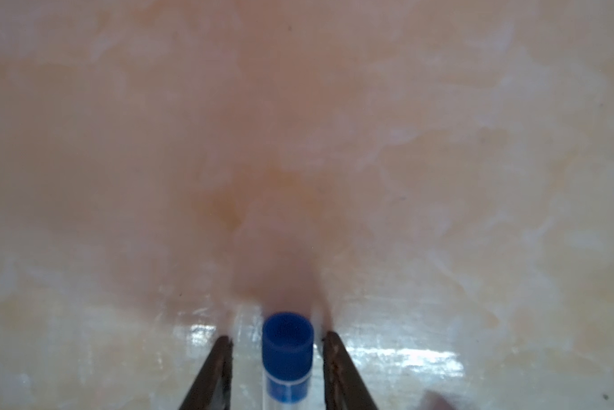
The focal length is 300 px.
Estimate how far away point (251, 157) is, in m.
0.09
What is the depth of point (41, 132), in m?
0.09
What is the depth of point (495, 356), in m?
0.10
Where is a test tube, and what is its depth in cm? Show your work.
Location: (287, 330)
Opposite edges: (263, 382), (309, 382)
Size in the image = 309 - 263 = 46 px
Physical size ≈ 1.3 cm
Distance = focal length * physical size / size in the image = 300 * 1.3 / 46 = 8.5 cm
